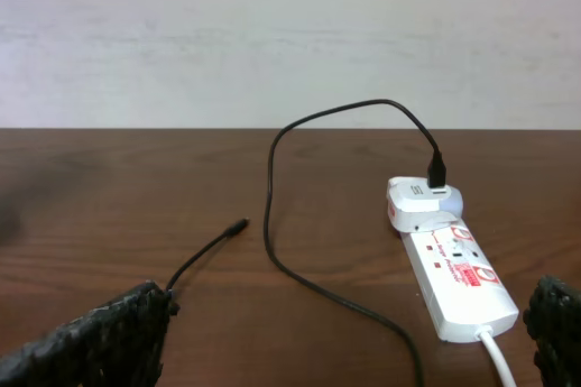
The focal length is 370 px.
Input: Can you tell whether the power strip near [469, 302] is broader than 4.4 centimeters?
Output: Yes.
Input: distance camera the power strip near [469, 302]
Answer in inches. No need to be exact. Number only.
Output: 11
